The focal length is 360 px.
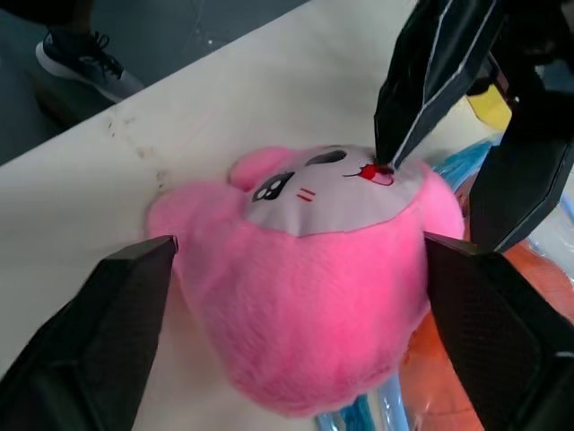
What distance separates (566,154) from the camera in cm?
11.5

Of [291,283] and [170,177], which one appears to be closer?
[291,283]

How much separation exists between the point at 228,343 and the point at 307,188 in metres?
0.045

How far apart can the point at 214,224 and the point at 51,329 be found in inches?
2.01

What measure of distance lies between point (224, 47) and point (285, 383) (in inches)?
7.14

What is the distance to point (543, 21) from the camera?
112 mm

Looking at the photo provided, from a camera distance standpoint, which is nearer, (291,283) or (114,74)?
(291,283)

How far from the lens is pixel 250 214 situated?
0.322 feet

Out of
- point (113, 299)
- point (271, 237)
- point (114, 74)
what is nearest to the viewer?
point (113, 299)

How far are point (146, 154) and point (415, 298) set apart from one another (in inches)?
4.72

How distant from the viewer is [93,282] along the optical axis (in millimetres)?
68

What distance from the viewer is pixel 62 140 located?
5.33 inches

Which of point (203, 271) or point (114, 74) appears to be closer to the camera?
point (203, 271)

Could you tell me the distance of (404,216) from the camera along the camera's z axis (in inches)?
3.69

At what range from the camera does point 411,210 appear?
9.6 centimetres

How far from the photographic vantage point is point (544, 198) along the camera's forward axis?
11.2cm

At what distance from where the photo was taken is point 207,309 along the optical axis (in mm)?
90

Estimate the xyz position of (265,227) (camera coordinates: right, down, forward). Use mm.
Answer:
(-4, 3, 91)

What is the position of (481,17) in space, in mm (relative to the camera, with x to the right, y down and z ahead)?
(53, -52, 93)

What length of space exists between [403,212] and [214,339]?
0.192ft

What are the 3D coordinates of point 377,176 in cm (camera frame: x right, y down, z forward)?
(2.7, -1.1, 10.0)

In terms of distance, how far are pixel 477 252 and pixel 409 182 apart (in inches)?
1.24

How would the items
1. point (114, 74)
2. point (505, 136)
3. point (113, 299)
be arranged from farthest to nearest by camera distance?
point (114, 74) → point (505, 136) → point (113, 299)
